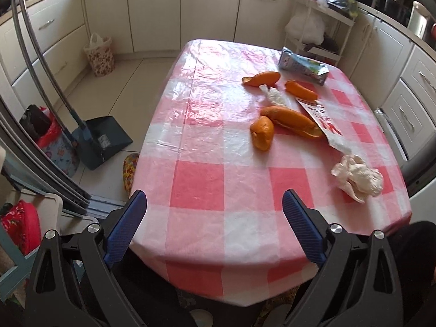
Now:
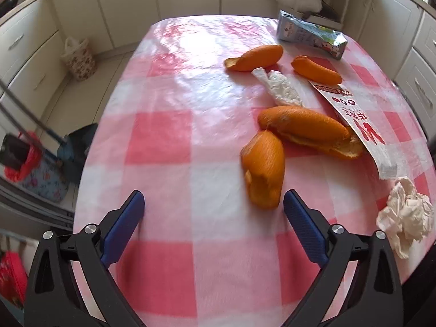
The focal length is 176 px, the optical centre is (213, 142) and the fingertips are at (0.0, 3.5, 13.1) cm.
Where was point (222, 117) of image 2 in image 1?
[240, 109]
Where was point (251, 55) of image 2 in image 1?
[259, 76]
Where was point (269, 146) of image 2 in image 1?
[266, 121]
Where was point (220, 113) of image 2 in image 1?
[239, 107]
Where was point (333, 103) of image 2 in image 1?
[307, 109]
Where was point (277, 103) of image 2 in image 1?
[272, 104]
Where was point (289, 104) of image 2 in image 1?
[278, 105]
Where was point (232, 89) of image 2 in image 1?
[246, 95]
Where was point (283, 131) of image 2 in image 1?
[274, 119]
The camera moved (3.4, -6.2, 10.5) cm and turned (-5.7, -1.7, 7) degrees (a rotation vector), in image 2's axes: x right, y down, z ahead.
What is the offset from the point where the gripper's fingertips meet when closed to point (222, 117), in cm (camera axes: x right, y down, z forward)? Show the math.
In image 1: (240, 109)
Lens distortion: too large to triangulate
Estimated depth ≈ 15.6 cm
Right of the camera = (x − centre x) × depth / focal length = (222 − 213) × 15.6 / 176 = 0.8 cm
Down from the camera = (y − centre y) × depth / focal length = (117 − 142) × 15.6 / 176 = -2.2 cm
From the fingertips = (right, down, depth) − fingertips = (0.8, -2.2, 15.6) − (0.0, 3.5, 13.1) = (0.8, -5.7, 2.5) cm
Between the fingers? no
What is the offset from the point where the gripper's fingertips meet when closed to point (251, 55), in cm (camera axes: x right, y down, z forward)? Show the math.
In image 1: (259, 76)
Lens distortion: too large to triangulate
Estimated depth ≈ 18.0 cm
Right of the camera ≈ 4.4 cm
Down from the camera ≈ -10.0 cm
From the fingertips = (right, down, depth) − fingertips = (4.4, -10.0, 18.0) − (0.0, 3.5, 13.1) = (4.4, -13.5, 4.9) cm
Between the fingers? no
